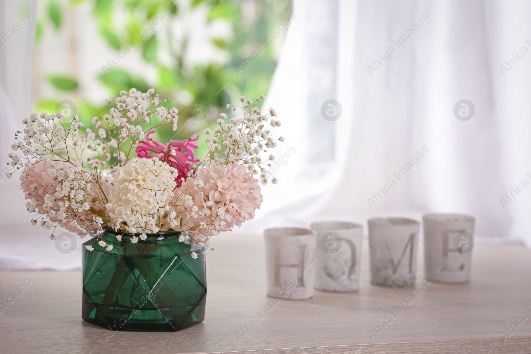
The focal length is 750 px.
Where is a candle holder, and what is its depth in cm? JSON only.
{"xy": [290, 262], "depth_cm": 84.5}
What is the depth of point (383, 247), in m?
0.908
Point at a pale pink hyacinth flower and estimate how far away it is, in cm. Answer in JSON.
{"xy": [215, 200], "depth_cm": 71.9}
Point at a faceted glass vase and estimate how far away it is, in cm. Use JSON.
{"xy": [143, 283], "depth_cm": 73.0}
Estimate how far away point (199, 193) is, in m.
0.726
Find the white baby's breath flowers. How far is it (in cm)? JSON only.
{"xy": [243, 137], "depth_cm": 75.1}
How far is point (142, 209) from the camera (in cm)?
70.7
